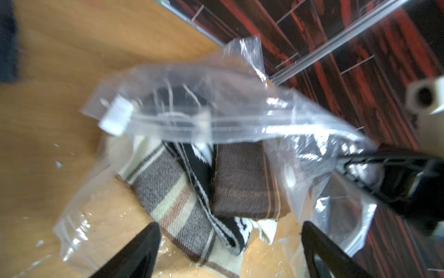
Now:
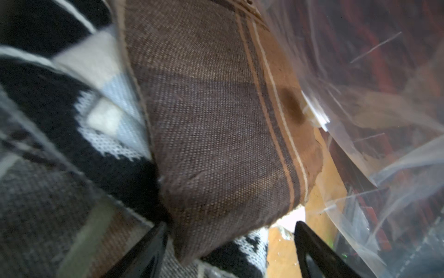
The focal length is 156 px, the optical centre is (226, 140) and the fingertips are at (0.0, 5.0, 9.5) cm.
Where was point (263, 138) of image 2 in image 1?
[260, 173]
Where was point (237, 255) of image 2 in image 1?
[235, 226]
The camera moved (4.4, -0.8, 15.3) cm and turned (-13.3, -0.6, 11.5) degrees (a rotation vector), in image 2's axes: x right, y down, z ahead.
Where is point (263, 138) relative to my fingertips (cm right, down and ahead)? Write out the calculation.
Same point in image 1: (260, 173)
Lens distortion: small
With the camera's turn undone = (260, 173) rotated by (13.3, 0.6, -11.5) degrees = (263, 129)
Parallax in y = 129 - 138 = -9 px, too small to triangulate
Depth: about 13.9 cm
Right of the camera = (x - centre x) * depth / focal length = (263 - 226) * 13.9 / 156 = 3.3 cm
Down from the camera = (y - centre y) * depth / focal length = (138 - 140) * 13.9 / 156 = -0.2 cm
From the fingertips = (right, down, depth) - fingertips = (3.3, -0.2, 13.9) - (0.0, 5.0, 9.5) = (3.3, -5.2, 4.4) cm
Between the fingers? no
